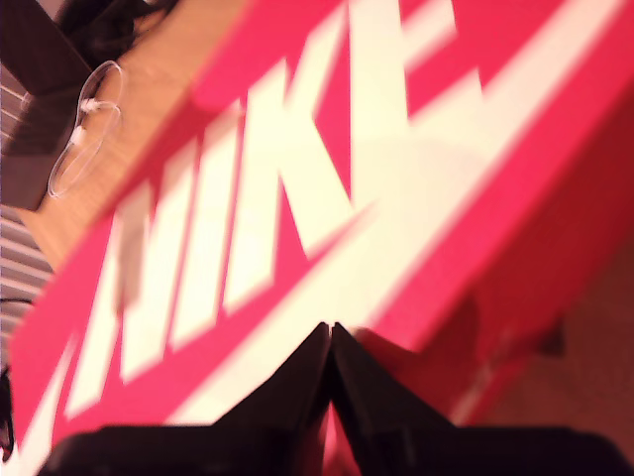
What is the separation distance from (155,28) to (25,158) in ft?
0.978

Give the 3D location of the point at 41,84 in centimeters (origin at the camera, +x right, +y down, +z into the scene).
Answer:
(-43.3, -23.6, 69.5)

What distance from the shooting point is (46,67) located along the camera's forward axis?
26.88 inches

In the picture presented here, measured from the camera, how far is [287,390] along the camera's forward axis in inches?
3.55

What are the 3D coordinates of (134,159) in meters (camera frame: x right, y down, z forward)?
(-0.232, -0.097, 0.558)

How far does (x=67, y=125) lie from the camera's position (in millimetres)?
735

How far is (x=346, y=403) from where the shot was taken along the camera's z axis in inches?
3.76

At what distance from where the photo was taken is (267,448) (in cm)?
5.6

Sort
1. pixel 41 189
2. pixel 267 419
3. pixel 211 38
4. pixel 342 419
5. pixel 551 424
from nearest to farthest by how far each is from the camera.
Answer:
pixel 267 419, pixel 342 419, pixel 551 424, pixel 211 38, pixel 41 189

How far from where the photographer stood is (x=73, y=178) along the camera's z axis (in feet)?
2.145

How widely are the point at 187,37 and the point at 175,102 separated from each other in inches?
4.61

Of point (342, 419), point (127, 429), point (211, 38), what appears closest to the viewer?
point (127, 429)

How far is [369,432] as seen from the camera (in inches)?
2.97

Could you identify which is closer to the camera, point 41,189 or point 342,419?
point 342,419

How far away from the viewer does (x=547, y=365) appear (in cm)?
20.5

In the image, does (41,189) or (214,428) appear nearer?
(214,428)

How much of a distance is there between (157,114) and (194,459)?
1.906ft

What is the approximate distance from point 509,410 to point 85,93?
767 mm

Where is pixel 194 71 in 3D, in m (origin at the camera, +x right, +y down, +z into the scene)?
(-0.156, -0.202, 0.550)

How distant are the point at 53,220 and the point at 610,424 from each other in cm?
68.4

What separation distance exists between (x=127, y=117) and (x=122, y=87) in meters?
0.088

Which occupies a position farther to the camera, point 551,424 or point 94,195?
point 94,195

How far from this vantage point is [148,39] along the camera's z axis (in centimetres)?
69.4
